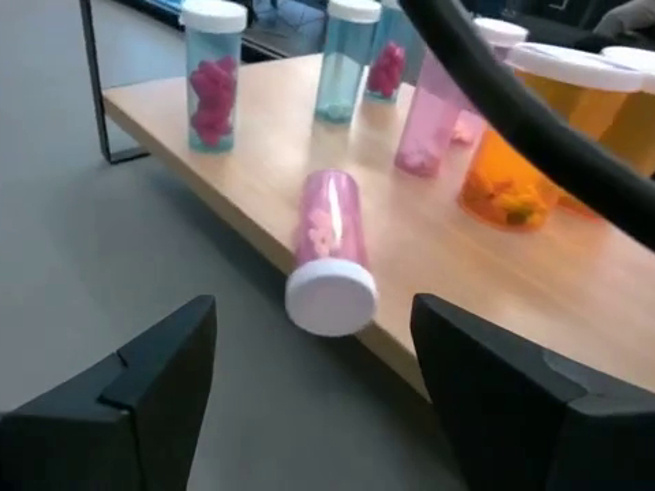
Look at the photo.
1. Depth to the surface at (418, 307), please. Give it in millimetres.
about 110 millimetres
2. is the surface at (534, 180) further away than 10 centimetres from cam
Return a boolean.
true
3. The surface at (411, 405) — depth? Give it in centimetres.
about 17.6 centimetres
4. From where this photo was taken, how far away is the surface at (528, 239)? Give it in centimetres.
about 19.3 centimetres
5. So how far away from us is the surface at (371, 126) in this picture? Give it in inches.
about 10.2 inches
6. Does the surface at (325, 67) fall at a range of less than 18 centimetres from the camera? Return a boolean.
false
